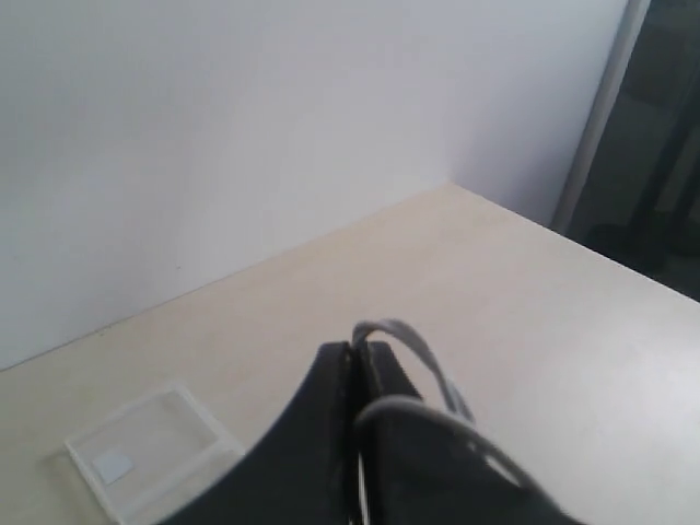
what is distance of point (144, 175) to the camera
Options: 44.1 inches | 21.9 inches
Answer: 21.9 inches
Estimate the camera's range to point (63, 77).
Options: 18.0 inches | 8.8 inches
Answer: 18.0 inches
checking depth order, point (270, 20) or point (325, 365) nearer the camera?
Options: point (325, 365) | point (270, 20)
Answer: point (325, 365)
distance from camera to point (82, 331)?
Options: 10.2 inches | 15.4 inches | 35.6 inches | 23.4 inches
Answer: 23.4 inches
